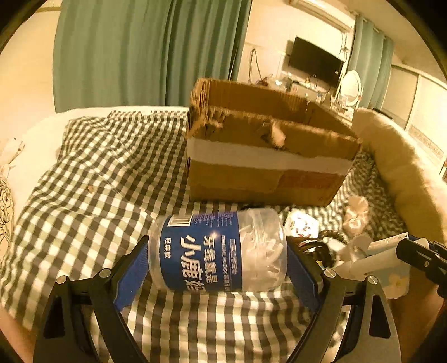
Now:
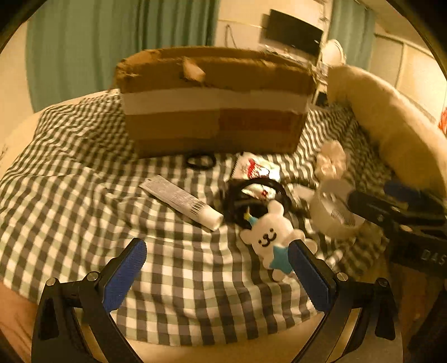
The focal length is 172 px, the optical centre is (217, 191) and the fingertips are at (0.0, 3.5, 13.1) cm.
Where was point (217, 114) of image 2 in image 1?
[281, 173]
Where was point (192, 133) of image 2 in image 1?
[253, 187]
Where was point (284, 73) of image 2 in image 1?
[342, 142]
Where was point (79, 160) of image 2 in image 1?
[125, 194]
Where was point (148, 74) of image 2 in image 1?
[230, 126]
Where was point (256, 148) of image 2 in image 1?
[300, 202]
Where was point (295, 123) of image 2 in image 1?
[336, 182]
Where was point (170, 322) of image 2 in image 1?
[237, 359]
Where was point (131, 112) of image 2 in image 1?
[202, 159]
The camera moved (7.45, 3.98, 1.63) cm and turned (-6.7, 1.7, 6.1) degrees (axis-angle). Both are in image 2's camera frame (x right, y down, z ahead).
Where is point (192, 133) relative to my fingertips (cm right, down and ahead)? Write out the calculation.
In image 1: (253, 187)
Lens distortion: small
Corrected for the turn = (253, 187) rotated by (6.7, -1.7, -6.1) degrees = (246, 163)
Shift in x = 246 - 192 = 54 px
Pixels from centre = 246 - 217 = 29 px
Depth = (focal length * move right - pixels from centre * move ahead) / shift = (172 * 7.45 - 29 * 1.63) / 54 = (1281.4 - 47.27) / 54 = 1234.13 / 54 = 22.9 cm
Right of the camera ~ -3.5 cm
Down from the camera ~ -8.0 cm
Offset = (right, down, depth) - fingertips = (-3.5, -8.0, 22.9) - (0.0, 3.5, 13.1) = (-3.5, -11.5, 9.8) cm
Would closing now pinch that exact spot? no
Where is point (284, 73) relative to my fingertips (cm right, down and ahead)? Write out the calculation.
In image 1: (342, 142)
Lens distortion: too large to triangulate
Depth ~ 16.1 cm
Right of the camera ~ 8.2 cm
Down from the camera ~ -14.3 cm
Offset = (right, down, depth) - fingertips = (8.2, -14.3, 16.1) - (0.0, 3.5, 13.1) = (8.2, -17.8, 3.0) cm
Would closing now pinch that exact spot? no
